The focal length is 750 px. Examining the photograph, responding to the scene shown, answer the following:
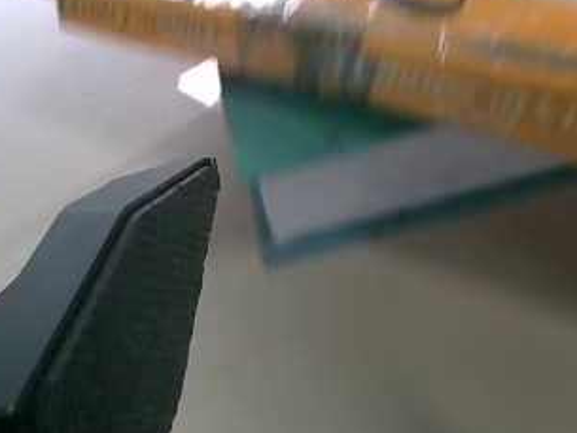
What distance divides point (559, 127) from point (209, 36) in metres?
0.09

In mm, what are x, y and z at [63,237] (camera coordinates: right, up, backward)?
(-21, -2, -76)

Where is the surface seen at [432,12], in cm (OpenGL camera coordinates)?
(3.2, 4.5, -15.8)

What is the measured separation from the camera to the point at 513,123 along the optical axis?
0.15m

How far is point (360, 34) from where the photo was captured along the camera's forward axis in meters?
0.16

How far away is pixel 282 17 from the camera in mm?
168

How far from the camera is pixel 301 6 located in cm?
16.9

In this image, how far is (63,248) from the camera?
7.5 centimetres

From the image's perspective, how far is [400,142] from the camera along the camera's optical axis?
180 mm

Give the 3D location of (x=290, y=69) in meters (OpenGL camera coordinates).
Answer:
(0.001, 0.035, -0.175)

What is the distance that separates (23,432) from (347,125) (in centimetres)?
13.4

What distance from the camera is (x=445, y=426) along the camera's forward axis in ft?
0.47

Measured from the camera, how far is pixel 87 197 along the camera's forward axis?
0.278 feet

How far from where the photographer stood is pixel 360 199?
7.12 inches
